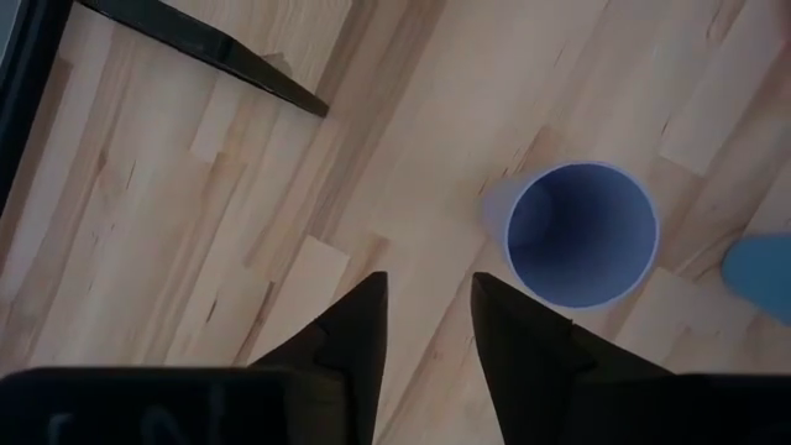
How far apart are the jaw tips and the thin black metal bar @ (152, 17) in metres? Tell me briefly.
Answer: Estimated at 0.144 m.
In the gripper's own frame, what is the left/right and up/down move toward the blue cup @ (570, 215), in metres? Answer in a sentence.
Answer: It's 0.117 m to the right and 0.038 m down.
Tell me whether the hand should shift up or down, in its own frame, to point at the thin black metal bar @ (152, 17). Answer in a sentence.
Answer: Go up.
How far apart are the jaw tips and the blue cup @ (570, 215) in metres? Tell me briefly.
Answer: Estimated at 0.221 m.
